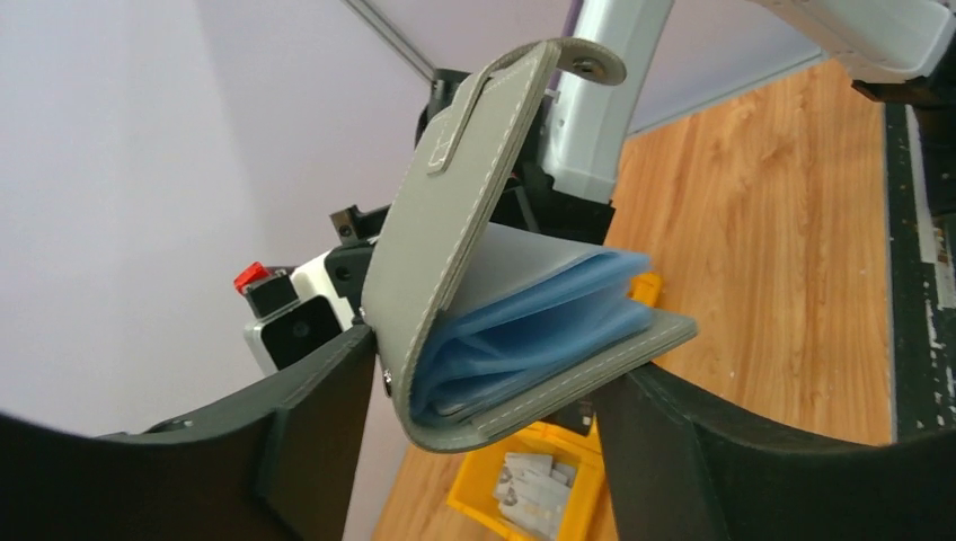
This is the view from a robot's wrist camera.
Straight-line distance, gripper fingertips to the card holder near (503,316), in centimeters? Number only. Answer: 4.4
